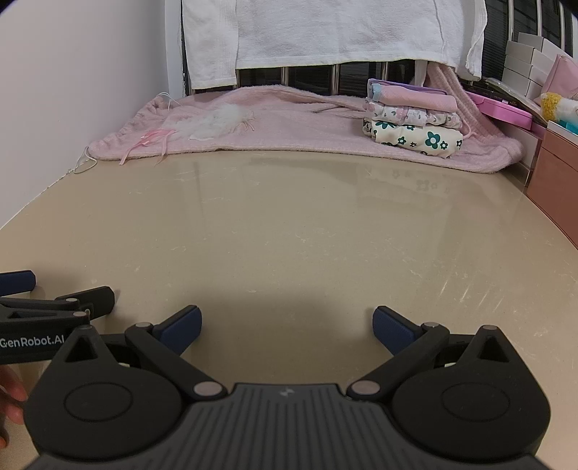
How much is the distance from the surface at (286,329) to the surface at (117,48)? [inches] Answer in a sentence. A straight line from the surface at (286,329) to the surface at (117,48) would be 29.7 inches long.
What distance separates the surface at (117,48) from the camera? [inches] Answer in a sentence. By my estimate, the surface at (117,48) is 17.5 inches from the camera.
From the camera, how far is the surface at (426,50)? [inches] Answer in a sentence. The estimated depth of the surface at (426,50) from the camera is 16.7 inches.
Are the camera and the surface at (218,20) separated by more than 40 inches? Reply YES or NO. NO
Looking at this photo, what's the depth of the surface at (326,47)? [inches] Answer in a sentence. The estimated depth of the surface at (326,47) from the camera is 20.2 inches.
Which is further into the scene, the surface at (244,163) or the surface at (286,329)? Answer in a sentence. Of the surface at (244,163) and the surface at (286,329), the more remote from the camera is the surface at (244,163).
